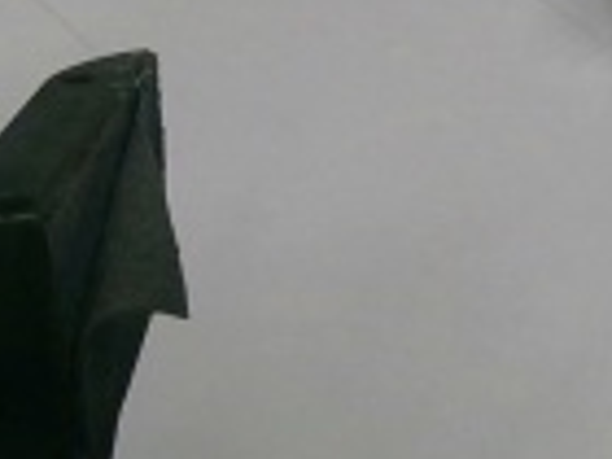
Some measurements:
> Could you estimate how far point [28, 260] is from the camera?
About 0.081 meters from the camera.
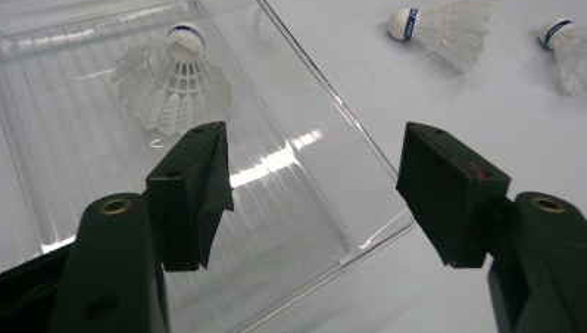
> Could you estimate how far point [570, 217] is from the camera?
About 0.069 meters from the camera.
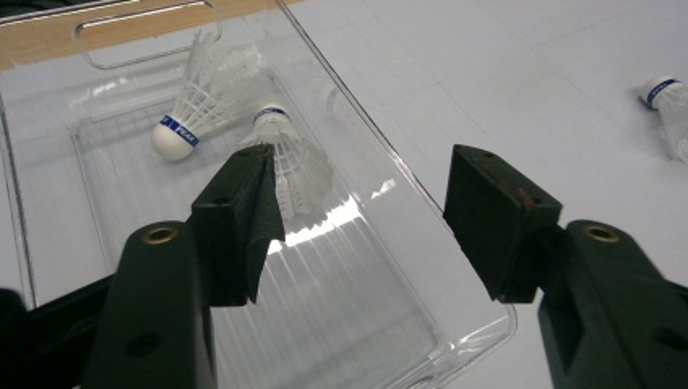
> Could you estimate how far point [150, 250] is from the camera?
About 0.071 meters from the camera.
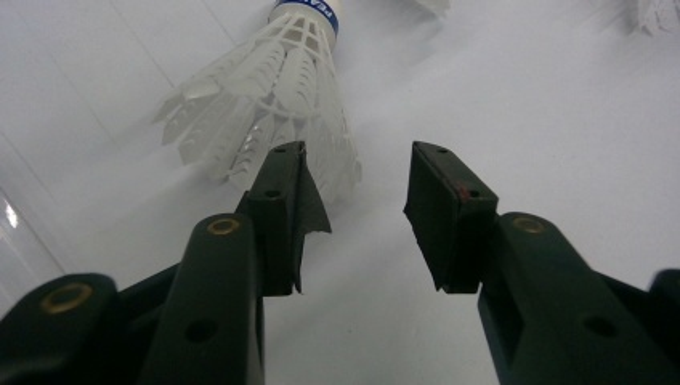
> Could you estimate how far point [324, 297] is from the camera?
About 0.157 meters from the camera.
